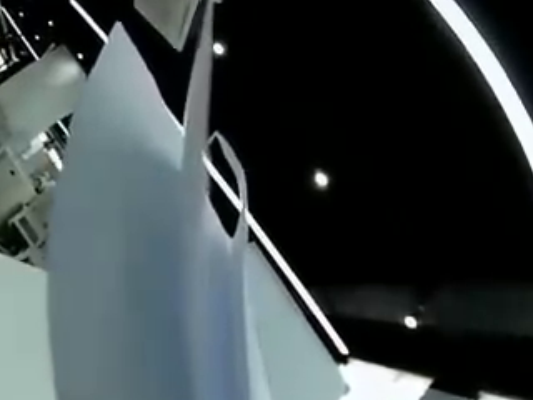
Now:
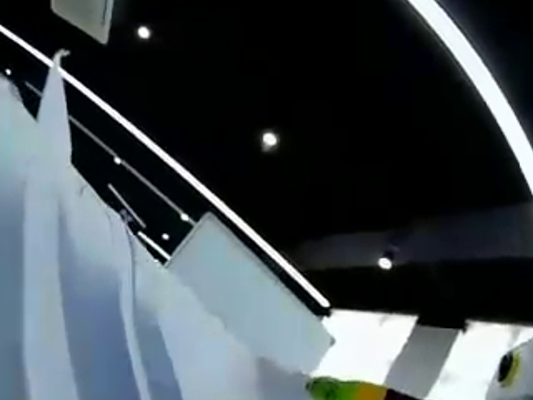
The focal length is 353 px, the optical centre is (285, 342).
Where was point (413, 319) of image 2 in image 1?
[428, 381]
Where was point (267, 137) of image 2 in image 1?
[319, 177]
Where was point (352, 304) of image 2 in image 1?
[370, 356]
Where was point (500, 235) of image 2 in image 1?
[527, 312]
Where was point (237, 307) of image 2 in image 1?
[261, 339]
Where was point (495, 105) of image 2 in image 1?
out of view
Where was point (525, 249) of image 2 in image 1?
out of view
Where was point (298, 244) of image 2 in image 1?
[328, 287]
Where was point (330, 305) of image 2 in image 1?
[349, 353]
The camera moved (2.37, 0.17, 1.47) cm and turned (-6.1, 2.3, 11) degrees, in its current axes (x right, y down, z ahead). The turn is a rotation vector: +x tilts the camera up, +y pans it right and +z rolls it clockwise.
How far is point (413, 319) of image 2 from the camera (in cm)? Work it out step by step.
Match in image 1: (428, 381)
Lens distortion: too large to triangulate
Depth by eye ≈ 396.6 cm
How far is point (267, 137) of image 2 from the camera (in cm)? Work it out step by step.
Match in image 1: (319, 177)
Lens distortion: too large to triangulate
Depth by eye ≈ 258.3 cm
